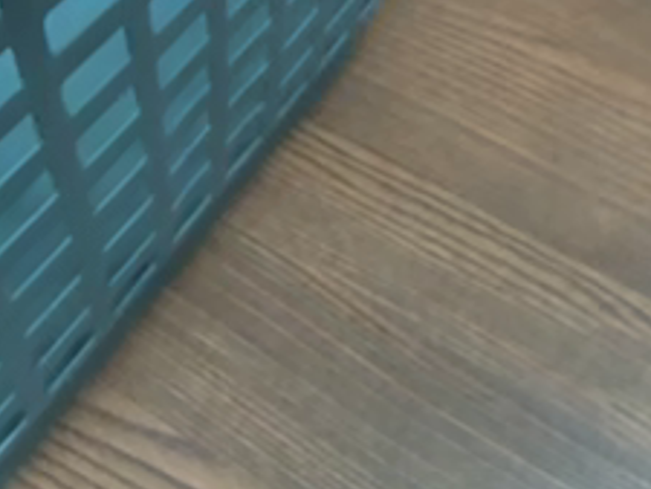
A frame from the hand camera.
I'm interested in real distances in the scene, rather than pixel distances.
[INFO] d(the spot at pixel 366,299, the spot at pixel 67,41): 0.197m
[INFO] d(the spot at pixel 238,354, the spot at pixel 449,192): 0.126m
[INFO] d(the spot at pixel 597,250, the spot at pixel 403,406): 0.120m
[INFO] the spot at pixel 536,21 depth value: 0.507m
